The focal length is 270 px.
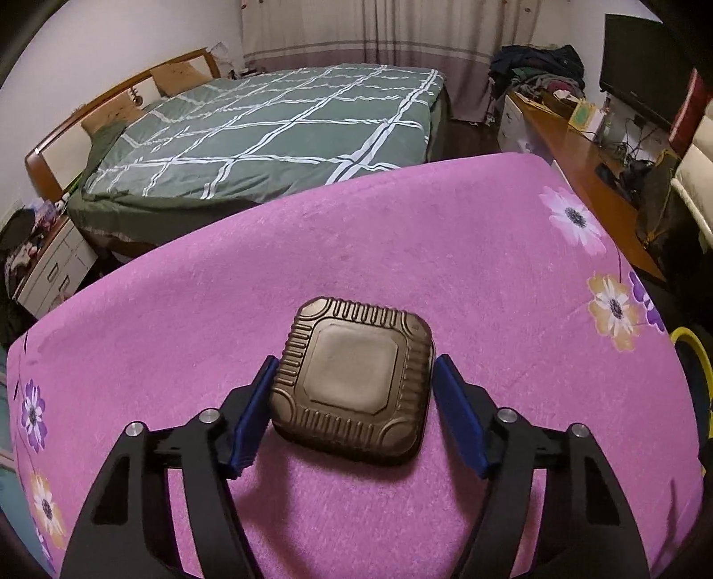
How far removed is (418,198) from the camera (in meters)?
0.168

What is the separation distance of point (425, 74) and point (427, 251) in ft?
5.715

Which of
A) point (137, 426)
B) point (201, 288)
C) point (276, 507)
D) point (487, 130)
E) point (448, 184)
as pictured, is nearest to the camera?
point (137, 426)

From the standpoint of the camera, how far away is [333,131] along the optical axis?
2.149 ft

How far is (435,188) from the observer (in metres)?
0.173

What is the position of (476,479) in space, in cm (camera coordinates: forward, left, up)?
(8.9, -5.3, -8.0)

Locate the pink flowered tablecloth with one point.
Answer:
(401, 250)

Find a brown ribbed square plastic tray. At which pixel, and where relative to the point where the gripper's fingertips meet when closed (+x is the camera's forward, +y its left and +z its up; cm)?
(354,381), offset (-3.9, -0.1, 0.5)

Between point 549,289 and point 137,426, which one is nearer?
point 137,426

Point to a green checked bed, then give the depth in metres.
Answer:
[276,129], 0.720 metres

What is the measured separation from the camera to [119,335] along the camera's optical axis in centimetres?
12.1

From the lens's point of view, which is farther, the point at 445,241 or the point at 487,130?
the point at 487,130

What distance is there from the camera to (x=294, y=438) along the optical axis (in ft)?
0.315

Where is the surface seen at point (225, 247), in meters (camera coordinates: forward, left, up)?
(0.147, 0.075, 0.027)

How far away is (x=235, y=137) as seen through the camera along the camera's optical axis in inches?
28.64

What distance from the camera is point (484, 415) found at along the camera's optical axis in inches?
2.85

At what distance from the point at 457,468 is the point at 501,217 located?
0.155 meters

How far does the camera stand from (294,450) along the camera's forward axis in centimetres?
10.1

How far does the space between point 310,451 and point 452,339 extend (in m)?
0.083

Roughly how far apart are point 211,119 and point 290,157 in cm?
82.1
